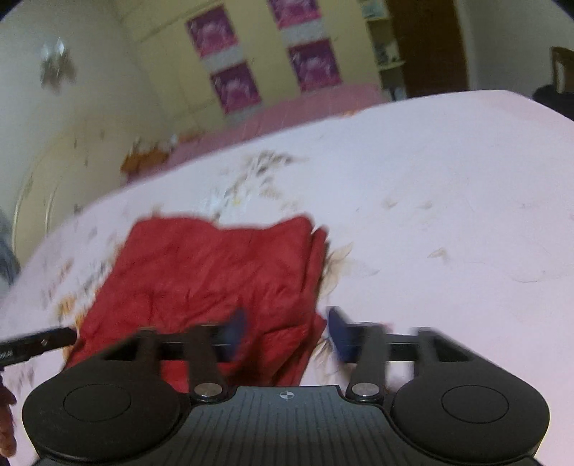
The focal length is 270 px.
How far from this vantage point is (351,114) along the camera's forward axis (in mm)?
558

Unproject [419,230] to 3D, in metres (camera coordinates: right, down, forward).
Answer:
(0.138, -0.019, 0.260)

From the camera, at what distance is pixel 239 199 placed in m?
0.427

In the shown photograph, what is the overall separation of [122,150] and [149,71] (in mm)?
1020

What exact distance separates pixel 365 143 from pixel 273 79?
2164mm

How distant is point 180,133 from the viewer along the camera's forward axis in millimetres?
2471

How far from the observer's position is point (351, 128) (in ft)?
1.629

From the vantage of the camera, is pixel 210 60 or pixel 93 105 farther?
pixel 210 60

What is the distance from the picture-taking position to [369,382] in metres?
0.062

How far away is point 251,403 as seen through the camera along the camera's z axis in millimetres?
56

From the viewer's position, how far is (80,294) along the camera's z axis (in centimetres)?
38.2

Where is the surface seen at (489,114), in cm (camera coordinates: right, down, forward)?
(41.9, -27.8, 39.1)

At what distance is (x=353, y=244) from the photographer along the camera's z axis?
0.277 metres

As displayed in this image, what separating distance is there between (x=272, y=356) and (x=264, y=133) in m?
1.515

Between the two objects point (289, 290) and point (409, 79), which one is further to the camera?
point (409, 79)

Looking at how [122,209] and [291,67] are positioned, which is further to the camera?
[291,67]

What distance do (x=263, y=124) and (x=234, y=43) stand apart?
3.607ft
